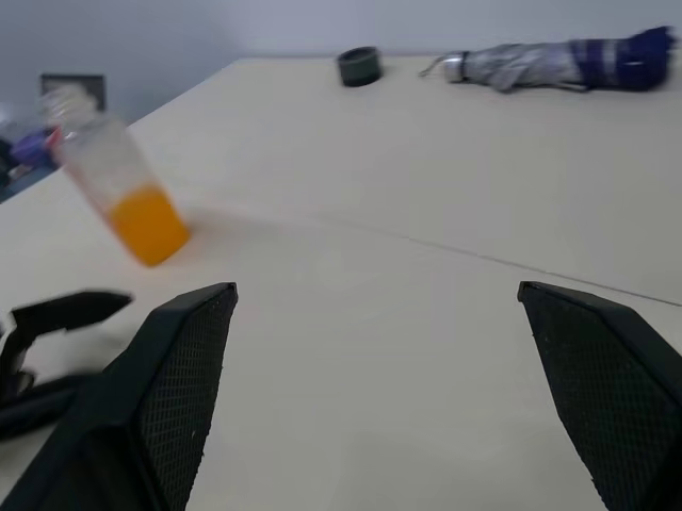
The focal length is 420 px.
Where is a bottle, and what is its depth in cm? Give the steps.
Pixel: (116, 187)
Edge pixels: (83, 194), (139, 150)
Span in the image = √((139 − 83)² + (194 − 150)²) = 71 px
Real span ≈ 6.2 cm
Distance = focal length × real span / span in the image = 420 × 6.2 / 71 = 36.7 cm
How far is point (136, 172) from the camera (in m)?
0.374
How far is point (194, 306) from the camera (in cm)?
7.9
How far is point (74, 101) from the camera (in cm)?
32.3
